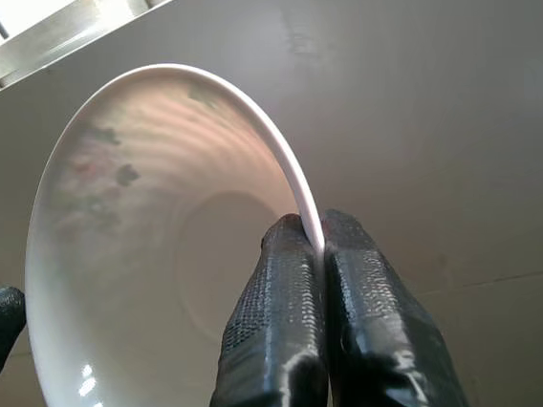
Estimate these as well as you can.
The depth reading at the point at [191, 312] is 17 centimetres.
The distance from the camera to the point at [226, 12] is 22 centimetres.
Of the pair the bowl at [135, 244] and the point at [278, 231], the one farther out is the bowl at [135, 244].
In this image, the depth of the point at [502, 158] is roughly 24 centimetres.
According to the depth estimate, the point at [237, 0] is 21 centimetres from the camera.
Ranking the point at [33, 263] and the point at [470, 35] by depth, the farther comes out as the point at [470, 35].
